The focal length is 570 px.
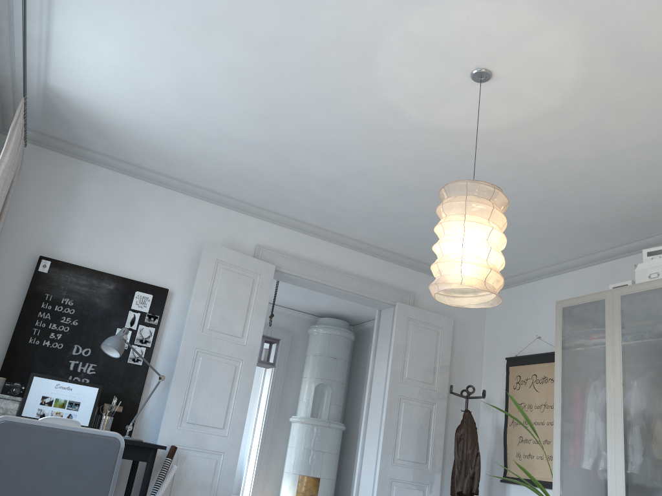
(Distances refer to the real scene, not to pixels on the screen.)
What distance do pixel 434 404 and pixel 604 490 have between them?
86.5 inches

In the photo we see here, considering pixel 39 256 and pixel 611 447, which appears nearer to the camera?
pixel 611 447

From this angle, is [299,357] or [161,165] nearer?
[161,165]

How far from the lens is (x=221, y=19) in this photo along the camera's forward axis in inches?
114

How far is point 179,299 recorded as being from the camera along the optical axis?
15.1ft

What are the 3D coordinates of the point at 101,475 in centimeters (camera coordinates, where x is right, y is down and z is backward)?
(-78, 74, -196)

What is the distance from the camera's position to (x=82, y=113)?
3.98m

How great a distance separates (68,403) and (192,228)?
67.0 inches

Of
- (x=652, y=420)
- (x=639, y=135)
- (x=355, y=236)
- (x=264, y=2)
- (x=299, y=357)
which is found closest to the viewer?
(x=264, y=2)

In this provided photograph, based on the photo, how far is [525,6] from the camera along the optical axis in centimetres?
254

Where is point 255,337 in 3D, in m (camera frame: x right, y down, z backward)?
(-0.62, 0.65, -4.73)

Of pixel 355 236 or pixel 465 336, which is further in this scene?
pixel 465 336

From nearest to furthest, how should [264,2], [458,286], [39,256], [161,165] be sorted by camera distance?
[458,286] < [264,2] < [39,256] < [161,165]

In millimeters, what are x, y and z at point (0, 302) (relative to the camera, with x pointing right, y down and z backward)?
(-2320, 310, -4030)

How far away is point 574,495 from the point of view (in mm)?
5923

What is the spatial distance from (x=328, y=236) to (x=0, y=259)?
264 centimetres

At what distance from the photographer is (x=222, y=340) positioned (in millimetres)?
4562

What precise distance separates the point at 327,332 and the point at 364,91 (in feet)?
16.6

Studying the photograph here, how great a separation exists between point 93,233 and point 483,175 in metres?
2.95

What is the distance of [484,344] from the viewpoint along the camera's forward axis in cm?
593

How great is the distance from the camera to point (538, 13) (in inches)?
101

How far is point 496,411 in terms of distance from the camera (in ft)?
18.0

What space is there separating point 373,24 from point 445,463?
4.11 metres
